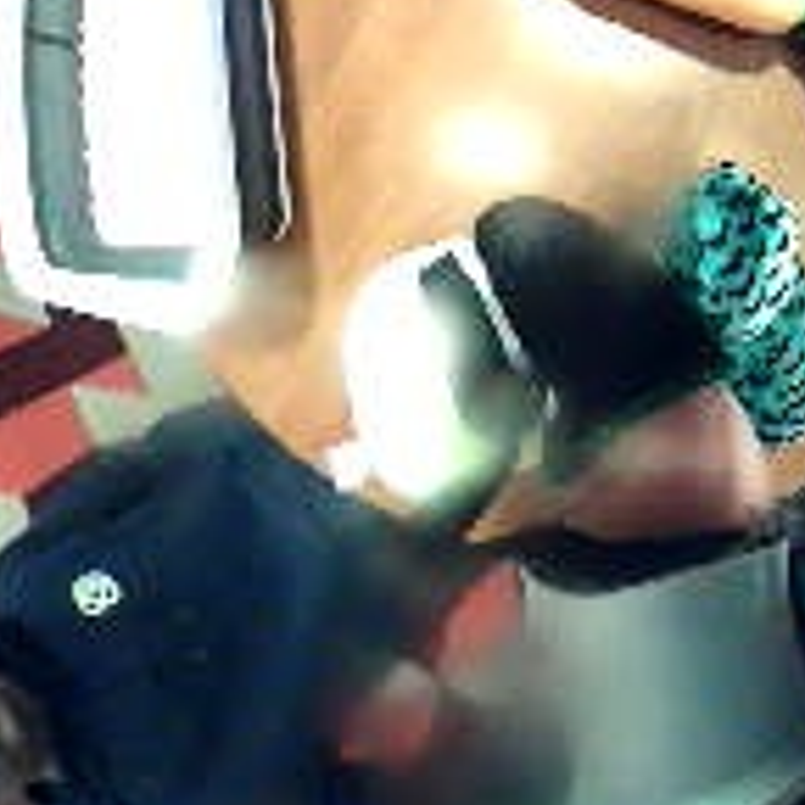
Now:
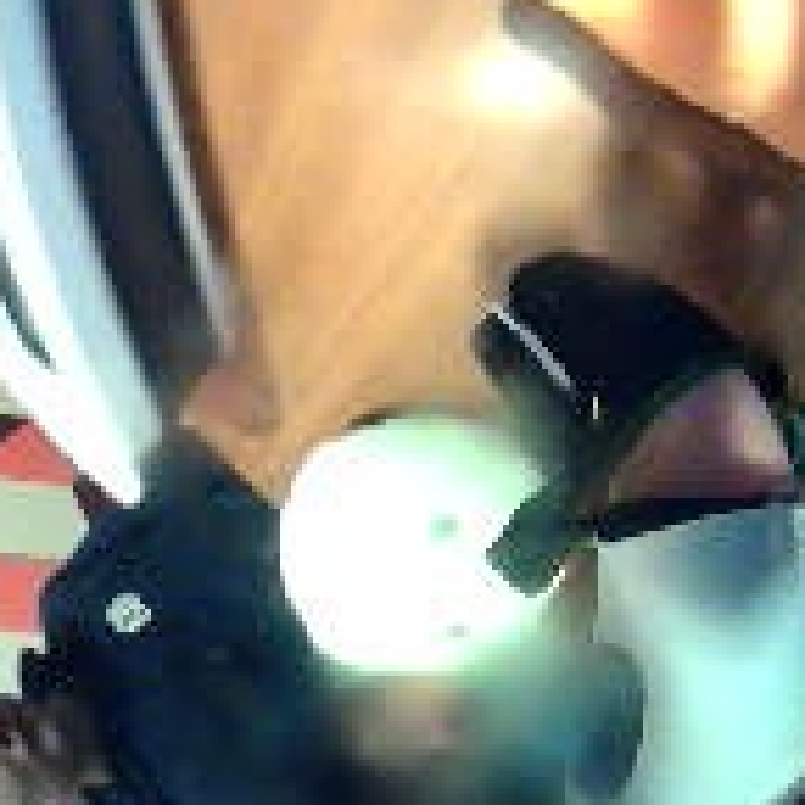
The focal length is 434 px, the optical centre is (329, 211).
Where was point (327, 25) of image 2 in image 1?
out of view
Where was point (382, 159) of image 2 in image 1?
[432, 59]
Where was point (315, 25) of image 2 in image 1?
out of view
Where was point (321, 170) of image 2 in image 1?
[384, 72]
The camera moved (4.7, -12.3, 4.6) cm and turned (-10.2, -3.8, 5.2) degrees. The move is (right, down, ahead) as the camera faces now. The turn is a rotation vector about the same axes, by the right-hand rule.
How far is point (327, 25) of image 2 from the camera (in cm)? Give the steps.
Match in image 1: out of view, so can't triangulate
Depth by eye: about 18.2 cm
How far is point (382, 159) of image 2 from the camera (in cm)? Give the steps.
Match in image 1: (432, 59)
Lens distortion: small
Without the rotation = (432, 59) rotated by (10.2, 3.8, -5.2) degrees = (454, -50)
Shift in y = -50 - 159 = -209 px
Pixels from centre = -50 - 211 = -261 px
Depth = (focal length * move down - pixels from centre * move ahead) / shift = (434 * (-12.3) - (-261) * 4.6) / (-209) = (-5338.2 - (-1200.6)) / (-209) = -4137.6 / (-209) = 19.8 cm
